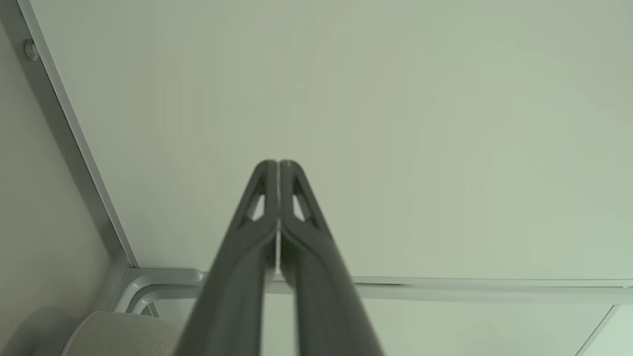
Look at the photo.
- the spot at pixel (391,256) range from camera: 0.85 meters
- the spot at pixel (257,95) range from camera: 0.61 meters
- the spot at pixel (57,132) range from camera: 0.68 meters
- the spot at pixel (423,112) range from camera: 0.63 meters
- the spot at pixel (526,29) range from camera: 0.55 meters
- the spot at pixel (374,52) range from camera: 0.57 meters
